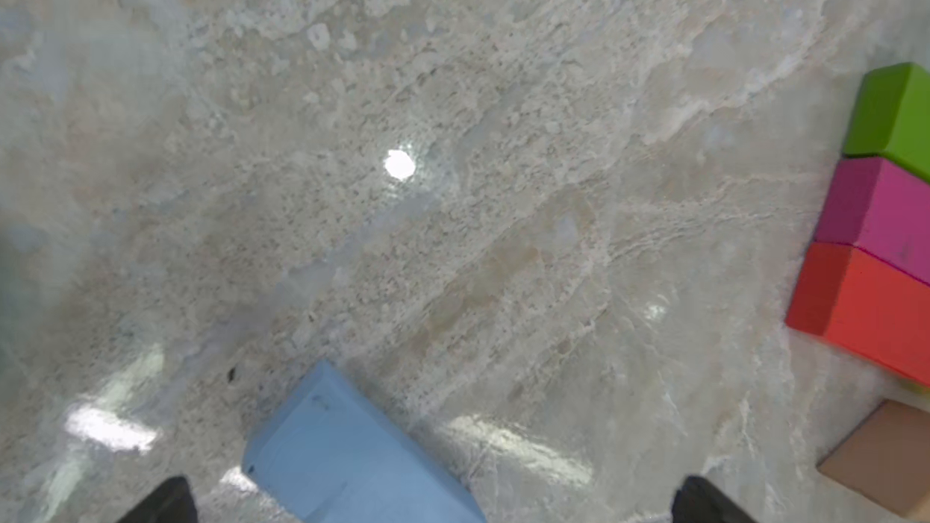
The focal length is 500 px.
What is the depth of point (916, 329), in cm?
16.8
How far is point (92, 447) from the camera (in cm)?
12.3
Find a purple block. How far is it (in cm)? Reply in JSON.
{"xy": [884, 215], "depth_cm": 16.3}
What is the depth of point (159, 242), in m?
0.125
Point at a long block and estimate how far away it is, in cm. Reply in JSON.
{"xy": [859, 302], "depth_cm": 16.2}
